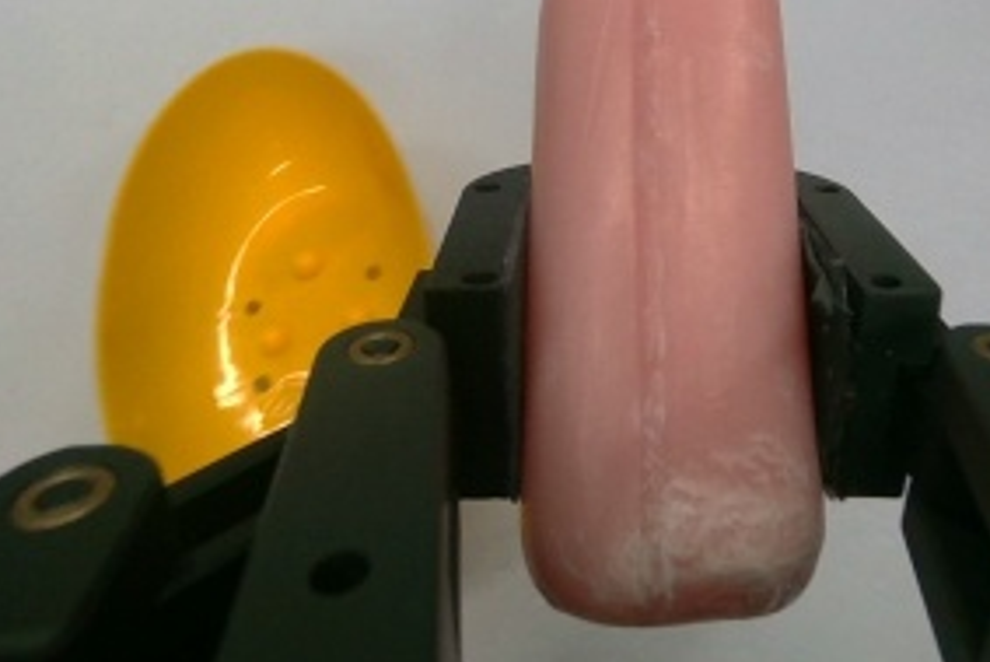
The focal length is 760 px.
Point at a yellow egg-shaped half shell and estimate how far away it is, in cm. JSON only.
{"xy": [264, 257], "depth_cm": 19.7}
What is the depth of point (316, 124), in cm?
19.6
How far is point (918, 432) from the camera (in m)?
0.080
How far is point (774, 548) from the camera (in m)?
0.078
